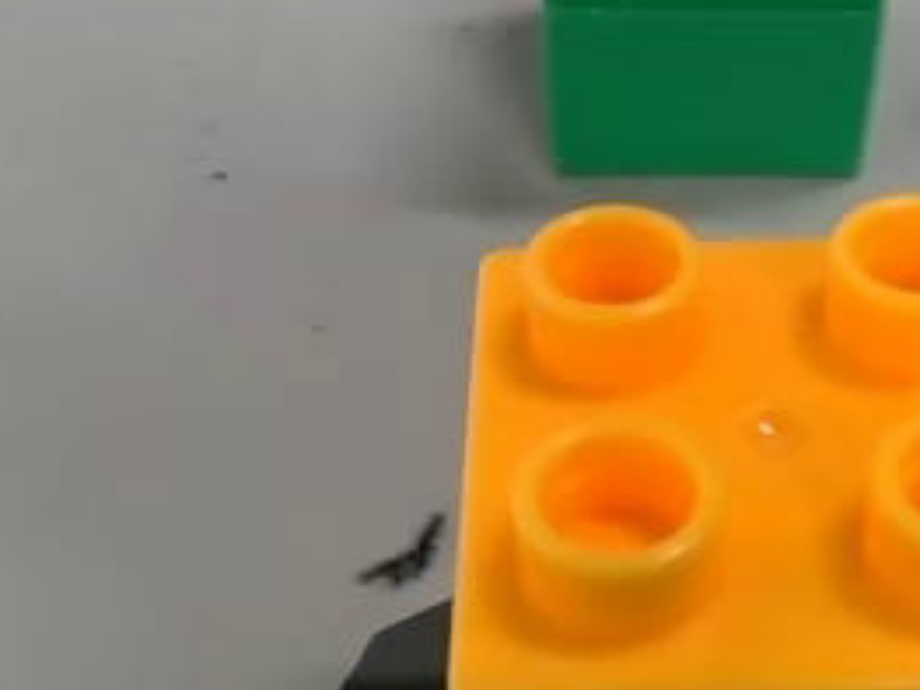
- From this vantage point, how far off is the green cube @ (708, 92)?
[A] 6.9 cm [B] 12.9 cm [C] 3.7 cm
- [B] 12.9 cm
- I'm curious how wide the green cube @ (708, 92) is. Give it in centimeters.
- 1.5 cm
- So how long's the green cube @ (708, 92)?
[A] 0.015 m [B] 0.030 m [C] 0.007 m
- [B] 0.030 m
